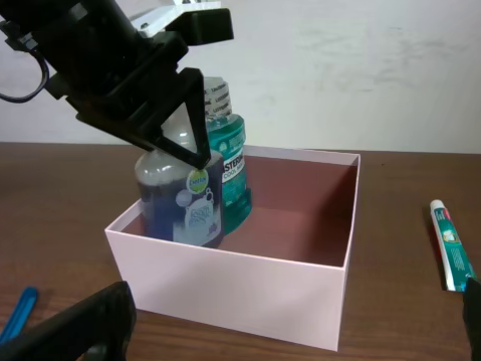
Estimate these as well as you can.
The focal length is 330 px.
Is it at most 0.2 m in a straight line from the gripper's fingertips to the mouthwash bottle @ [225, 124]?
a) Yes
b) No
b) No
Looking through the camera, how would the mouthwash bottle @ [225, 124] have to move, left/right, up/down and forward/back, to end up at the box @ [258, 287]?
a) left by 0.045 m, up by 0.139 m, back by 0.103 m
b) left by 0.045 m, down by 0.139 m, back by 0.103 m
c) right by 0.045 m, down by 0.139 m, back by 0.103 m
d) right by 0.045 m, up by 0.139 m, back by 0.103 m
c) right by 0.045 m, down by 0.139 m, back by 0.103 m
